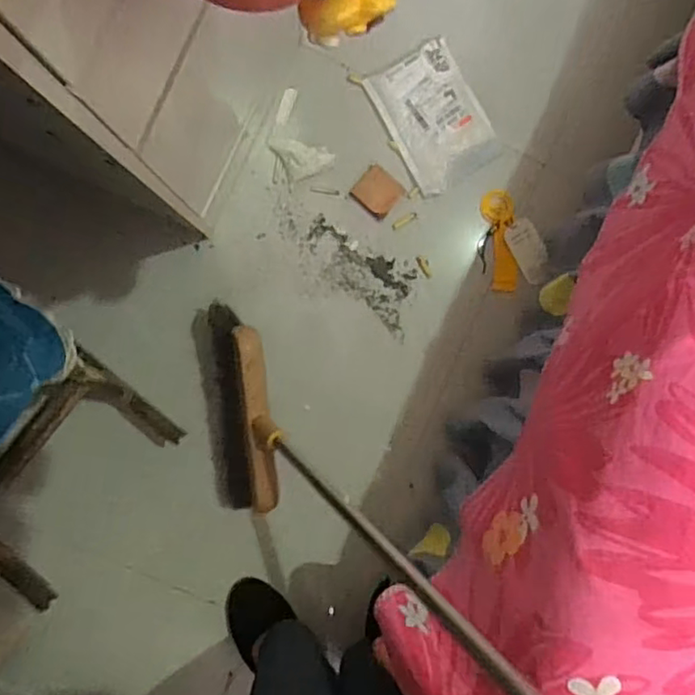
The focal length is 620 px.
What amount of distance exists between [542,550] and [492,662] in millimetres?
128

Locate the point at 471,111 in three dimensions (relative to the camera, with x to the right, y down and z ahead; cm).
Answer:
(18.1, -34.3, 90.4)

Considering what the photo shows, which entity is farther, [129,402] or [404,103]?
[404,103]

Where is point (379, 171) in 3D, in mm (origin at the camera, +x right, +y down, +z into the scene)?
(47, -257, 909)

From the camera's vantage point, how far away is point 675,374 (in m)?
0.504

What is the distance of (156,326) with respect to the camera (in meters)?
0.919

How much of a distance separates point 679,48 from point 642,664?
2.082 ft

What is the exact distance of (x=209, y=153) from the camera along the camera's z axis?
709 millimetres

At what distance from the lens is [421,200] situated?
91.7 centimetres

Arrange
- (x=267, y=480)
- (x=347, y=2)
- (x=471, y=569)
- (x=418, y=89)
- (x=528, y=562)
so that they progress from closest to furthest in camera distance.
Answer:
(x=347, y=2)
(x=528, y=562)
(x=471, y=569)
(x=267, y=480)
(x=418, y=89)

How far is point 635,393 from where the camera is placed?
0.523m

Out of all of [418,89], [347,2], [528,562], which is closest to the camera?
[347,2]

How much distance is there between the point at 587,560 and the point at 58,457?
29.71 inches

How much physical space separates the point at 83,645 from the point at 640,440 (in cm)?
83.9

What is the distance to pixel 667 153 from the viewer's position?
0.659m

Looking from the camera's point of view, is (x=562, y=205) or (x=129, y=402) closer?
(x=129, y=402)

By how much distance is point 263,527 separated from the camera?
0.923m

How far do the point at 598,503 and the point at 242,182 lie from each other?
2.130 ft

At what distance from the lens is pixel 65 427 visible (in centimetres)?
92.7

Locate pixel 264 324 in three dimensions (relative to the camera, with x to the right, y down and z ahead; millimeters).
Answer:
(-122, -34, 918)

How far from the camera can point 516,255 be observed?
0.929 meters

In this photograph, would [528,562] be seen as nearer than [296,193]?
Yes

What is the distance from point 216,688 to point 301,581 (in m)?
0.198
